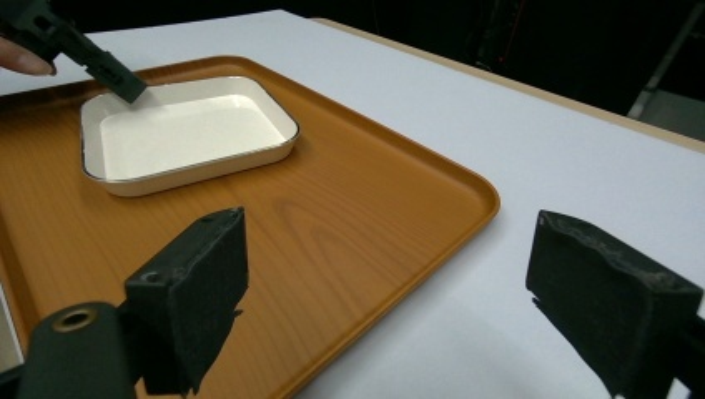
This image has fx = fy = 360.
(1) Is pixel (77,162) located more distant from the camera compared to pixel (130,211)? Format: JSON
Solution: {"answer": true}
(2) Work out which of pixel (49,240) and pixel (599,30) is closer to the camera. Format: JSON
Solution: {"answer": "pixel (49,240)"}
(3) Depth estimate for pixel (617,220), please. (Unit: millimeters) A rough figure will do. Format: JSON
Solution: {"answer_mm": 266}
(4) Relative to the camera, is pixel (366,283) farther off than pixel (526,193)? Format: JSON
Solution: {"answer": false}
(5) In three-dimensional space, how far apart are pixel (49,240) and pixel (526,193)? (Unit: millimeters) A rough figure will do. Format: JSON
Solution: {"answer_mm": 329}
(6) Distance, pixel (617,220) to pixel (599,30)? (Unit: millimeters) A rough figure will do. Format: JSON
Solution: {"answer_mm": 1283}
